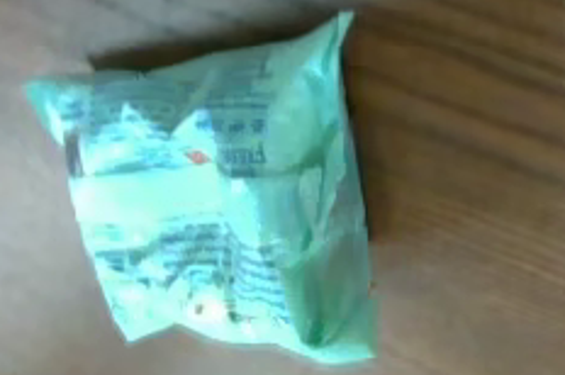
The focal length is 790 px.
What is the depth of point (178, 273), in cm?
19.1
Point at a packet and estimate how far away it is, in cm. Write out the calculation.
Pixel: (208, 140)
Edge pixels: (190, 62), (252, 342)
Size in the image = sqrt((252 - 190)^2 + (342 - 62)^2) = 287 px
Physical size ≈ 6.4 cm
Distance from the camera = focal length * physical size / size in the image = 790 * 6.4 / 287 = 17.6 cm
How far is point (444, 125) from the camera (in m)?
0.18
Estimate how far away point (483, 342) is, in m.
0.20
